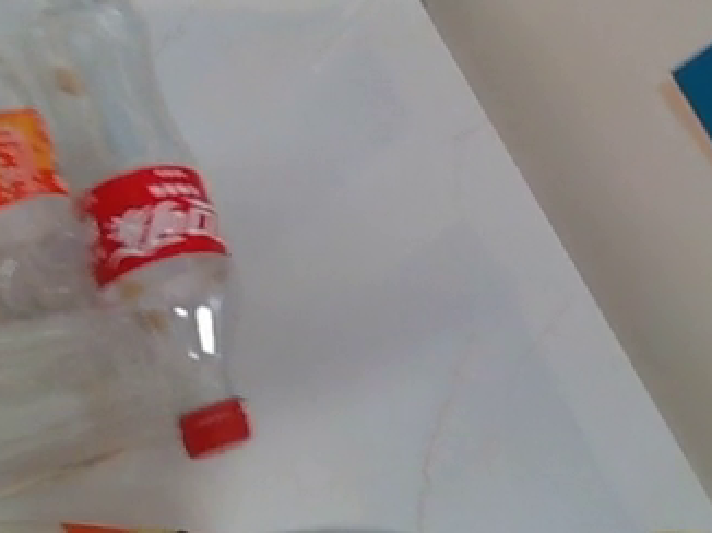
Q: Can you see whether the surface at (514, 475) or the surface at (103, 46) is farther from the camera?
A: surface at (514, 475)
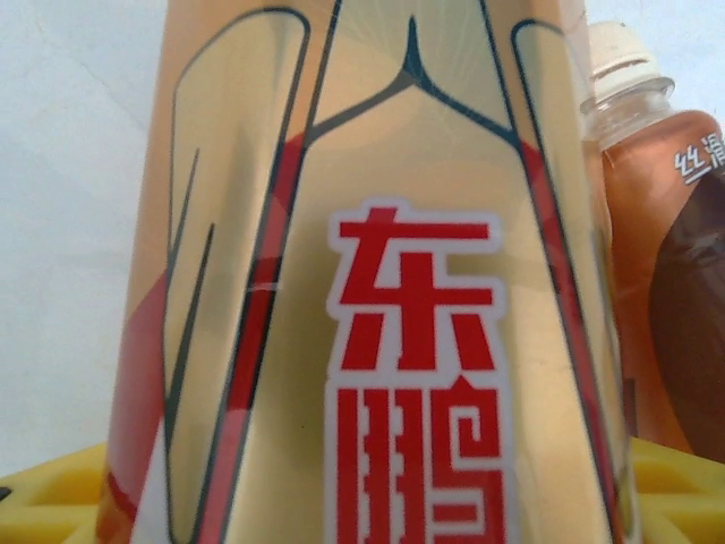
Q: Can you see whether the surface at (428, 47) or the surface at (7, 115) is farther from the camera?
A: surface at (7, 115)
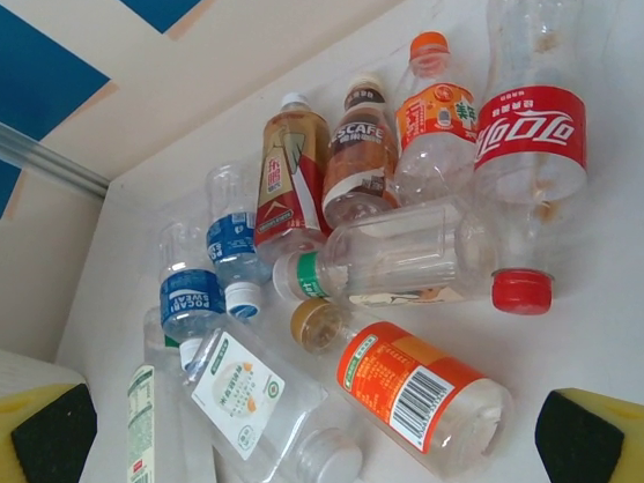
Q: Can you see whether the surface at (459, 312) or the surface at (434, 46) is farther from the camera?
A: surface at (434, 46)
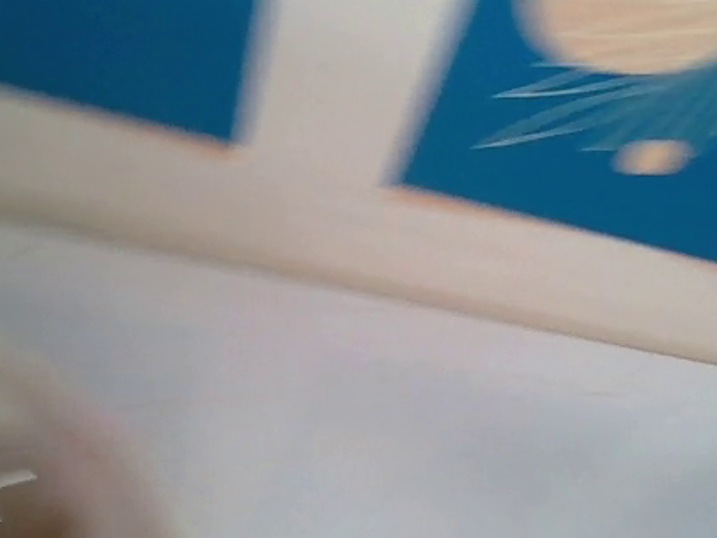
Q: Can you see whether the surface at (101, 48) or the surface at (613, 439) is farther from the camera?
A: surface at (613, 439)
